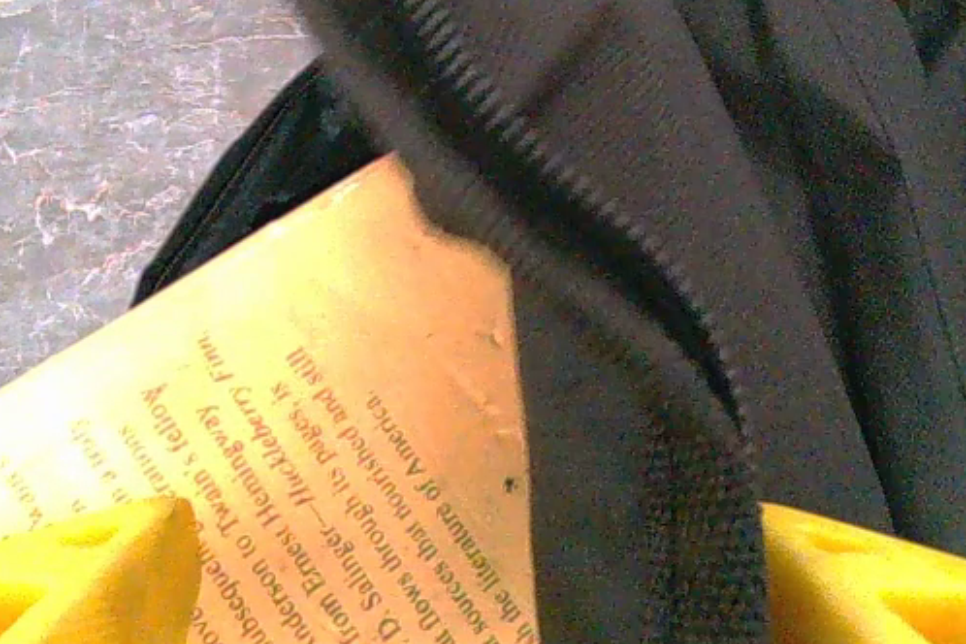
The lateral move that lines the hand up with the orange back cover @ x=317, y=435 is two centimetres to the left.
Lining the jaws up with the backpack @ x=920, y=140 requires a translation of twelve centimetres to the right and one centimetre up.
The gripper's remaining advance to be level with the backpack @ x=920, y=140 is thirteen centimetres.
